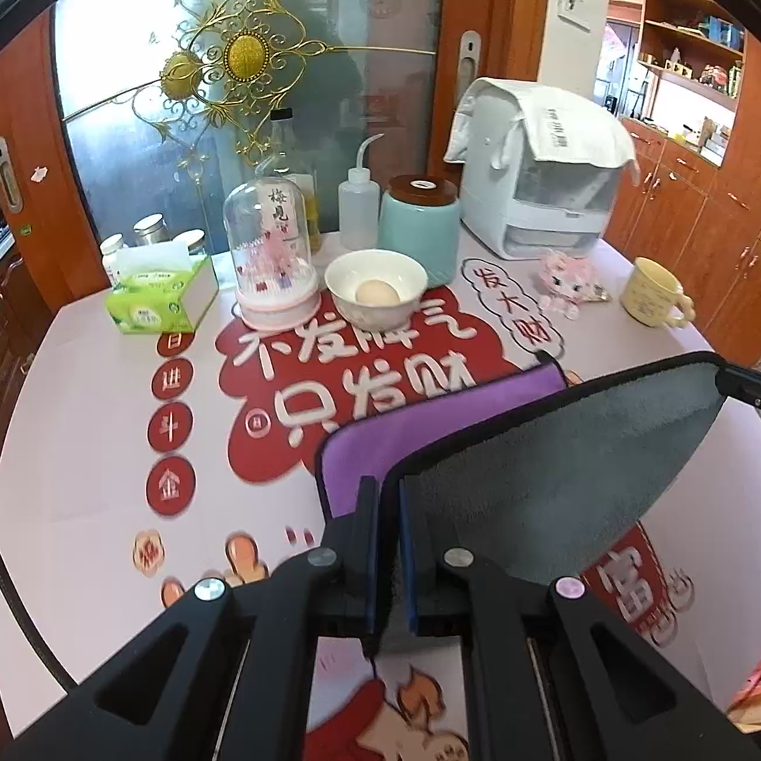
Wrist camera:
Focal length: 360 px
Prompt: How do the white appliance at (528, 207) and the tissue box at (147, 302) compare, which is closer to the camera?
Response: the tissue box

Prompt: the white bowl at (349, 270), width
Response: about 10.5 cm

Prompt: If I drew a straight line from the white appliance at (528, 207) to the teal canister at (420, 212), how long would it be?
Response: about 18.9 cm

